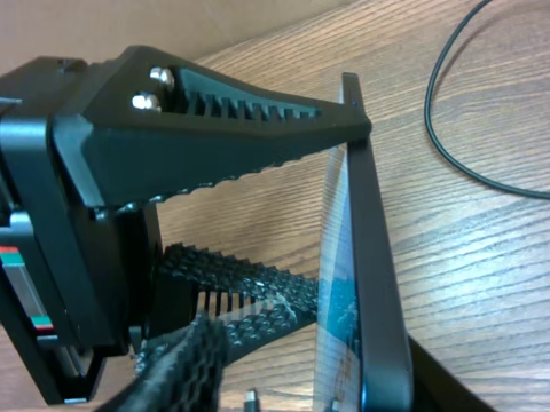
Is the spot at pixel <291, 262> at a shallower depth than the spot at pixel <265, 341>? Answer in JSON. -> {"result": false}
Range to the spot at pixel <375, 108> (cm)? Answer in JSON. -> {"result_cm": 34}
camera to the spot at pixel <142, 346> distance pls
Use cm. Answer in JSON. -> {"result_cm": 14}
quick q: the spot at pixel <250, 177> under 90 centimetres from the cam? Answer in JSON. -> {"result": true}
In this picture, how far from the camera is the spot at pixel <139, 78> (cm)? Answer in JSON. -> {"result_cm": 10}
